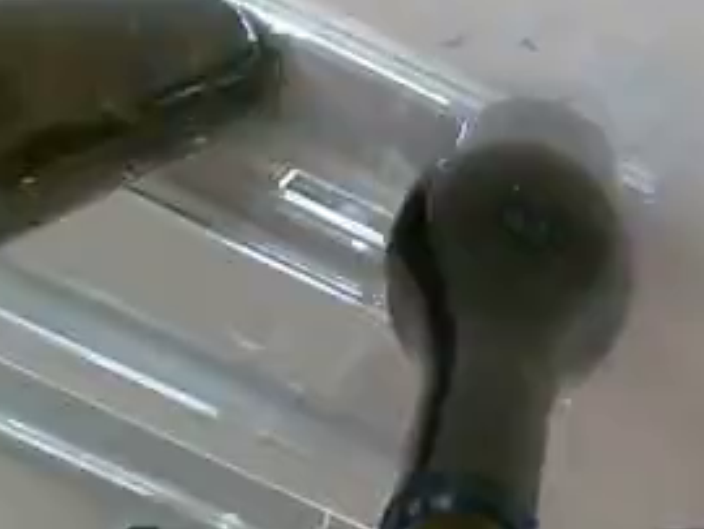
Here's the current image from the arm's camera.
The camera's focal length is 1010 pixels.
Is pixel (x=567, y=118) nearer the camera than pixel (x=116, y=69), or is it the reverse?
pixel (x=116, y=69)
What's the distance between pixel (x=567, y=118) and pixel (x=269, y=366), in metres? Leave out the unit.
0.197
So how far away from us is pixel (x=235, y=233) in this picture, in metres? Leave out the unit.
0.515
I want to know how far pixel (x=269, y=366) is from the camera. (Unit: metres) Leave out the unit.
0.530
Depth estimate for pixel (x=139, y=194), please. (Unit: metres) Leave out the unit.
0.519
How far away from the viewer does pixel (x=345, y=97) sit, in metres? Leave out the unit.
0.487
